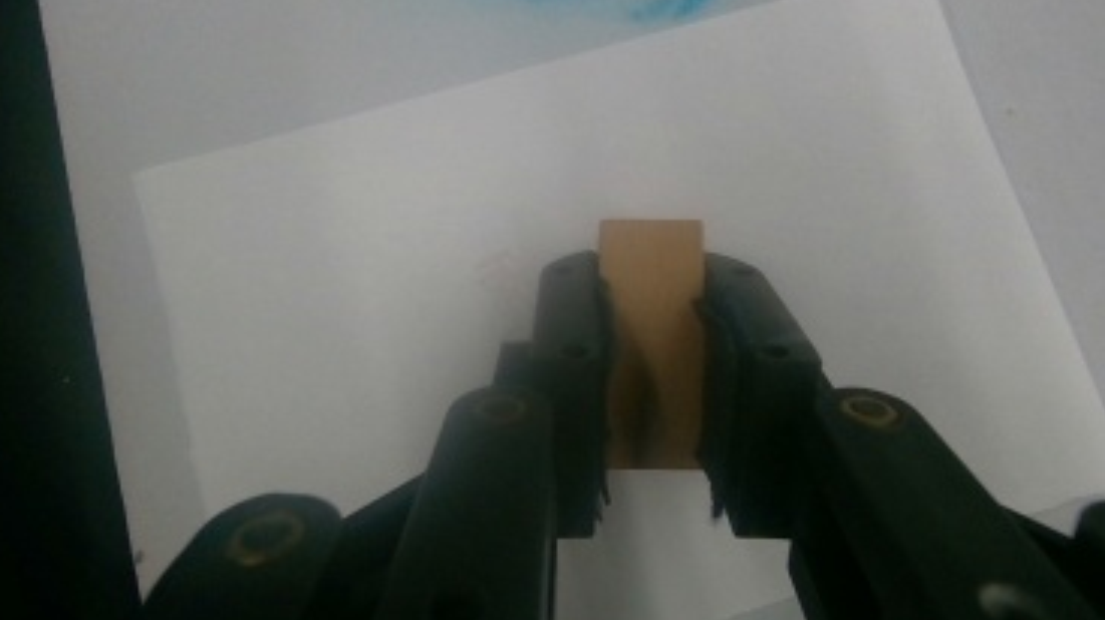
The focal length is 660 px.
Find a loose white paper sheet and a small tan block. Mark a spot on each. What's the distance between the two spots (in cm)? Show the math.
Loose white paper sheet: at (329, 278), depth ~ 11.2 cm
Small tan block: at (648, 338), depth ~ 9.4 cm
Gap in the image plane ~ 5.4 cm
Depth gap = 11.2 - 9.4 = 1.8 cm
Total distance = sqrt(gap in the image plane**2 + depth gap**2) = sqrt(5.4**2 + 1.8**2) = 5.7 cm
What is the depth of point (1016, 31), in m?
0.127
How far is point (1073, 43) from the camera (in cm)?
12.7
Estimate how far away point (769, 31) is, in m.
0.123
